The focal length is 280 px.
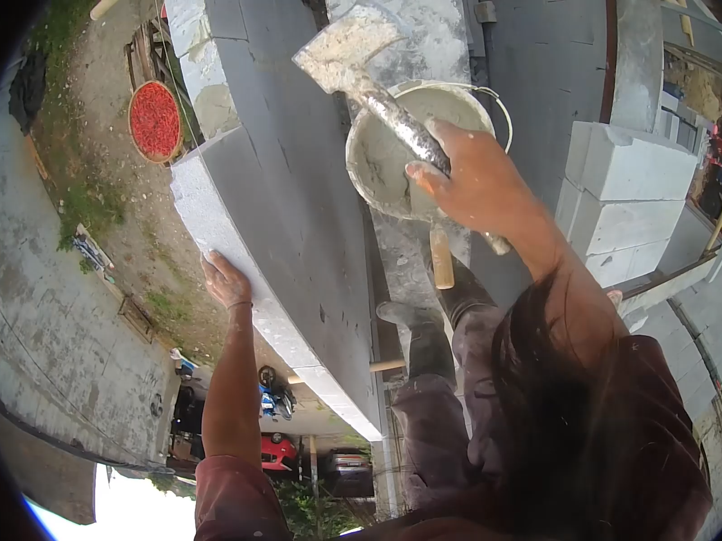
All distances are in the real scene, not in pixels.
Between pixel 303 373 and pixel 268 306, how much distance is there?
31.9 cm

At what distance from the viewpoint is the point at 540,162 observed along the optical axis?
1752 millimetres

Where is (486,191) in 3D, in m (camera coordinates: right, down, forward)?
(0.100, -0.064, 0.201)

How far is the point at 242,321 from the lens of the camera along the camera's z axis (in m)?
0.474

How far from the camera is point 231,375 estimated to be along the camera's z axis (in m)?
0.369

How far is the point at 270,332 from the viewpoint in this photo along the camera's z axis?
633 mm

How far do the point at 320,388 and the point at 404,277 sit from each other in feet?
1.573

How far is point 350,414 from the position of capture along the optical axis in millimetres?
1064

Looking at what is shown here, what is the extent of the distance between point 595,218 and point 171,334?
6.590m

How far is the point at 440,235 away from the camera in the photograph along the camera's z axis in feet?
1.637

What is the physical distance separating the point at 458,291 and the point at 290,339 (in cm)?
41.2

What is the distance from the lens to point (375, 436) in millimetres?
1323

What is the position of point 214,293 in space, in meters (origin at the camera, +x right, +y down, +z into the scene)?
(-0.287, 0.044, 0.490)

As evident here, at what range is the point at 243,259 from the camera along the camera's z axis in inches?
19.14

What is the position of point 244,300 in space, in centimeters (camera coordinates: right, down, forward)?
(-22.5, 5.7, 49.8)

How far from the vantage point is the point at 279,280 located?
0.579 metres
